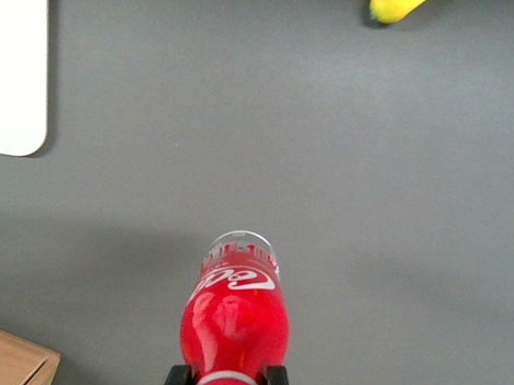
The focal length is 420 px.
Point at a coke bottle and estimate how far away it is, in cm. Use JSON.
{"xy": [234, 323], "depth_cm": 16.7}
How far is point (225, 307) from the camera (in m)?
0.17
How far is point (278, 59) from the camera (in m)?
0.48
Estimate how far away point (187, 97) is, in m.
0.49
